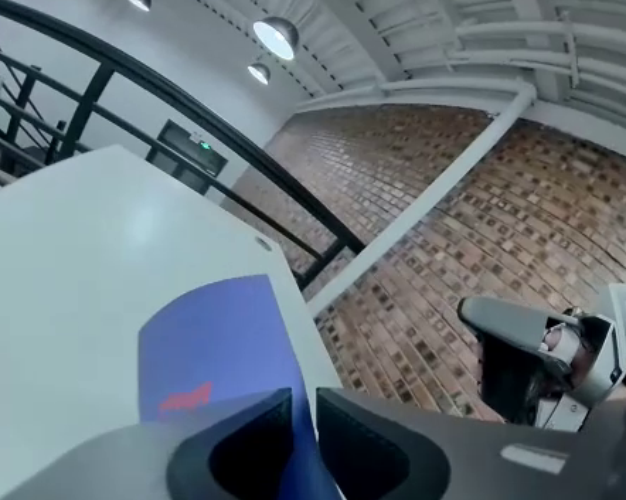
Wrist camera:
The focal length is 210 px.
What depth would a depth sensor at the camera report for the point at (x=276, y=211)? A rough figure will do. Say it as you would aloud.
two hundred sixty-nine centimetres

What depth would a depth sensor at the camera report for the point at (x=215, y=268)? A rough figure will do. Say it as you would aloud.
thirty-seven centimetres

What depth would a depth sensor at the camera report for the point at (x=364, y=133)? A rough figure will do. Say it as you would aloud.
two hundred twenty-two centimetres

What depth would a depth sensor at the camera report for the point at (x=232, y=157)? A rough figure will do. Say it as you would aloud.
five hundred forty-eight centimetres

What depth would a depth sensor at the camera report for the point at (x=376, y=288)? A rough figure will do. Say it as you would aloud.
one hundred sixteen centimetres

